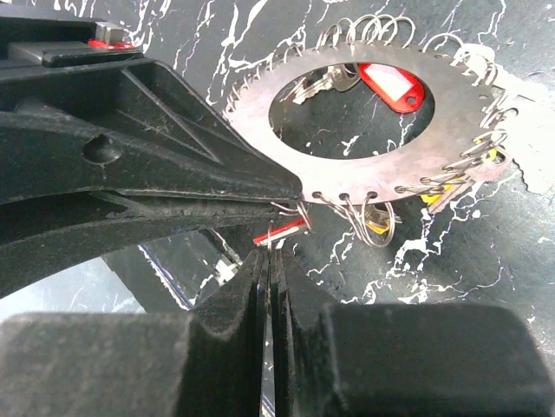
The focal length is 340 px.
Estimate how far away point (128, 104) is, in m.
0.12
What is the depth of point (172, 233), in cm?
12.1
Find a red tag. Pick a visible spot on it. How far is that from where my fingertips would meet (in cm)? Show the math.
Where the fingertips would meet: at (259, 250), depth ≈ 14.9 cm
Red tag: at (400, 89), depth ≈ 21.1 cm
Forward = object depth − fingertip depth = 21.1 − 14.9 = 6.2 cm
Right of the fingertips ≈ 8.4 cm
Down from the fingertips ≈ -9.3 cm
Total distance = √(forward² + right² + down²) = √(6.2² + 8.4² + (-9.3)²) = 14.0 cm
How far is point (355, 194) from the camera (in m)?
0.14
